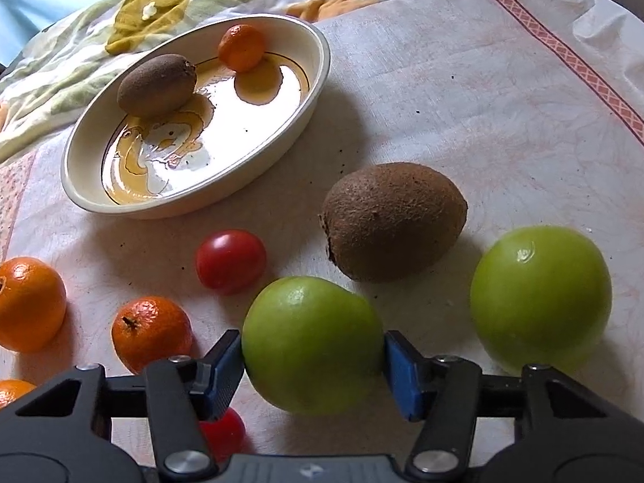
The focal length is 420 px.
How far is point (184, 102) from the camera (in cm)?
29.3
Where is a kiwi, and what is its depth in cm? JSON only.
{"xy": [389, 219], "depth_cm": 15.9}
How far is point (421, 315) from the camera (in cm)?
17.4
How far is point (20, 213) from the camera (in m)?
0.304
